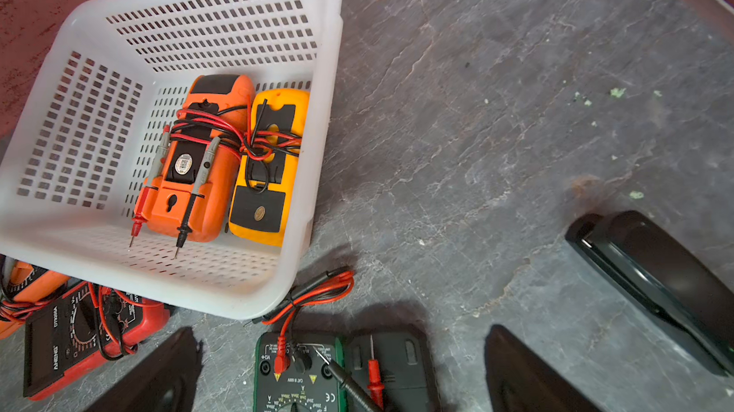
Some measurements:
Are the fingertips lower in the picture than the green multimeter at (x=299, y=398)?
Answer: No.
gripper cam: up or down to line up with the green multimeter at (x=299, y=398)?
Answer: Down.
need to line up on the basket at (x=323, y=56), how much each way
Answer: 1.1 centimeters to the left, 6.6 centimeters up.
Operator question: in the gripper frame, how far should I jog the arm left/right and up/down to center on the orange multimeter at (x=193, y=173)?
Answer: 14.2 centimeters to the left, 3.9 centimeters down.
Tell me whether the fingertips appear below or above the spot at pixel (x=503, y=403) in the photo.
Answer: Above.
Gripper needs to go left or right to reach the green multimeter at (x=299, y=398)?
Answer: Left.
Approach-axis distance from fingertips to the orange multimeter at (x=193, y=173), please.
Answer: 19.7 centimeters.
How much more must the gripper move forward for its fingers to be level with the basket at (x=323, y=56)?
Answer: 15.8 centimeters.
